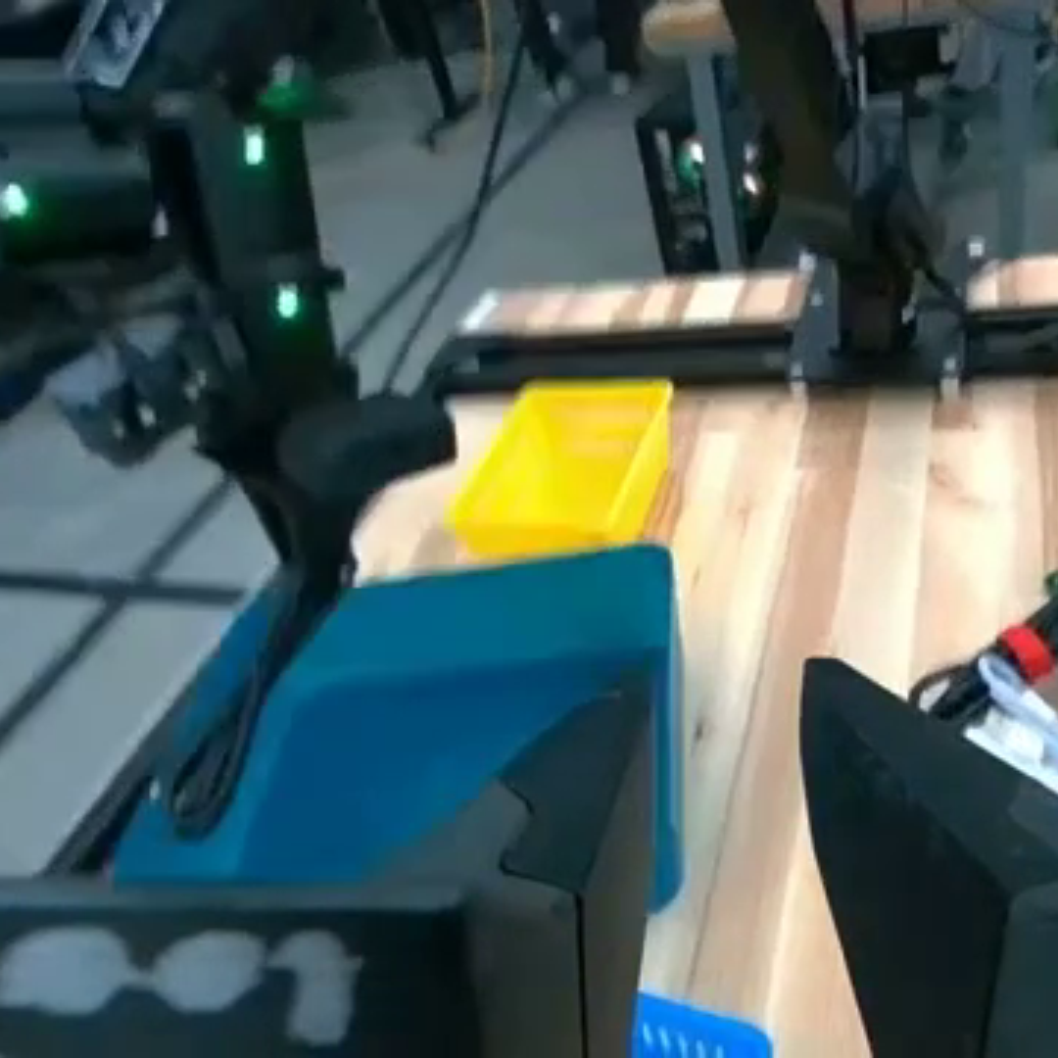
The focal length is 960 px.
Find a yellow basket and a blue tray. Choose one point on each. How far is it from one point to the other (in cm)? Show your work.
Yellow basket: at (562, 486), depth: about 69.0 cm
Blue tray: at (451, 659), depth: about 56.3 cm
Gap in the image plane: about 12.2 cm
Depth gap = 69.0 - 56.3 = 12.7 cm
Straight-line distance = sqrt(gap in the image plane^2 + depth gap^2) = sqrt(12.2^2 + 12.7^2) = 17.6 cm
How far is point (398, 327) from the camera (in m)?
3.17
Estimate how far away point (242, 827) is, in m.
0.50
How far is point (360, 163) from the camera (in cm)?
474.1
